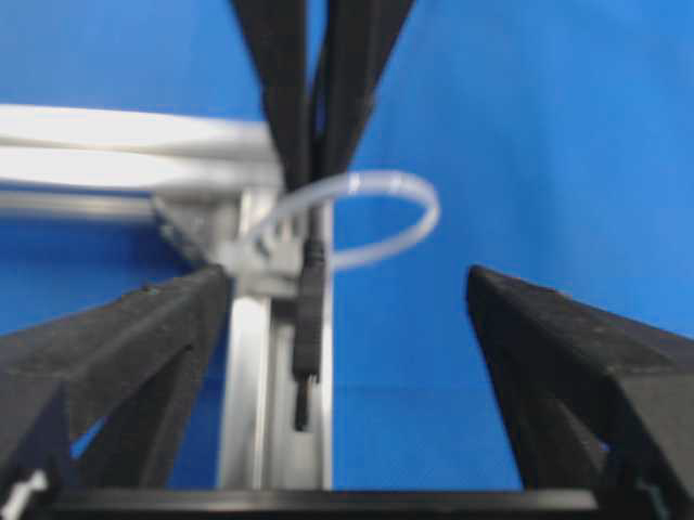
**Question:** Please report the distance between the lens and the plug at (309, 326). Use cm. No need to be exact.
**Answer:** 16

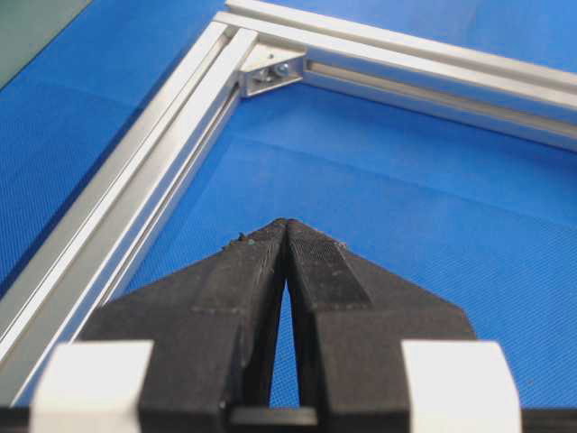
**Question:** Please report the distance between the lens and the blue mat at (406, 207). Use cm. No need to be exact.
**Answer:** 29

